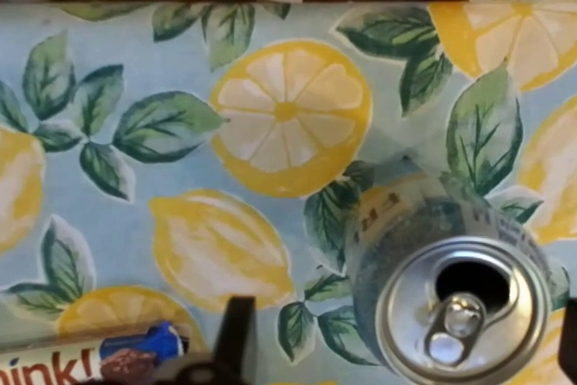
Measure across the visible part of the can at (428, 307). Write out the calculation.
Real size: about 6.2 cm
Edge pixels: (394, 371), (486, 202)
Size in pixels = sqrt((486 - 394)^2 + (371 - 202)^2) = 192 px
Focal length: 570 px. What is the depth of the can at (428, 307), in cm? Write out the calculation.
Distance from the camera = focal length * real size / size in pixels = 570 * 6.2 / 192 = 18.4 cm
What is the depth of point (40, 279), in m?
0.306
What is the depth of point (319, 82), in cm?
27.4
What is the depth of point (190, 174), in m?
0.288
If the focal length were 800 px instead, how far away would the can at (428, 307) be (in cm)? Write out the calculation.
Distance from the camera = focal length * real size / size in pixels = 800 * 6.2 / 192 = 25.8 cm
